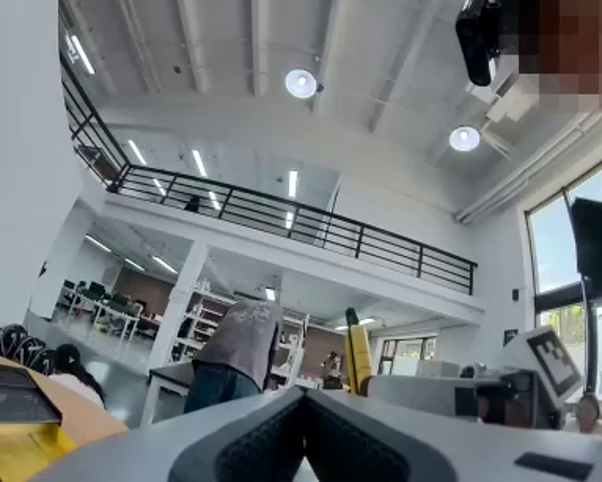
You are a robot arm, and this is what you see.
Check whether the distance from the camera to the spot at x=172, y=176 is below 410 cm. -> No.
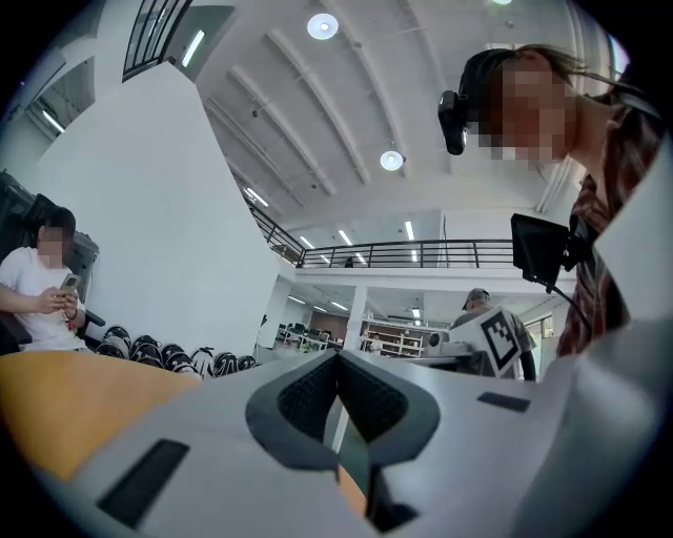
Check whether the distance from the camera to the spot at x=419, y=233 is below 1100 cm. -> Yes.
